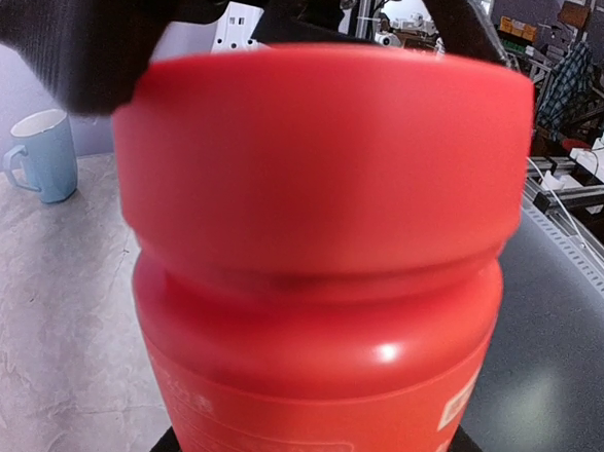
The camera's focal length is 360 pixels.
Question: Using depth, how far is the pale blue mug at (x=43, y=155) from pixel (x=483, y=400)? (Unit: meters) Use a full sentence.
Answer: The direct distance between the pale blue mug at (x=43, y=155) and pixel (x=483, y=400) works out to 0.542 meters.

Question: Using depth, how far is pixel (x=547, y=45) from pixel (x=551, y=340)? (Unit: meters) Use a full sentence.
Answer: The direct distance between pixel (x=547, y=45) and pixel (x=551, y=340) works out to 3.732 meters.

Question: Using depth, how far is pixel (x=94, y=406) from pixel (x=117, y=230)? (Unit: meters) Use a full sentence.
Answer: The direct distance between pixel (x=94, y=406) and pixel (x=117, y=230) works out to 0.220 meters.

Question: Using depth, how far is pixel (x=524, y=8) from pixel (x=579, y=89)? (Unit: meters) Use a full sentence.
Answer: The direct distance between pixel (x=524, y=8) and pixel (x=579, y=89) works out to 1.272 meters.

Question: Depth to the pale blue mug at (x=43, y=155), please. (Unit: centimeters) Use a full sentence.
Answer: The distance between the lens and the pale blue mug at (x=43, y=155) is 36.5 centimeters.

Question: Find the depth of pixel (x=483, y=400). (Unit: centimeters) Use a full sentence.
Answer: The depth of pixel (x=483, y=400) is 26.3 centimeters.

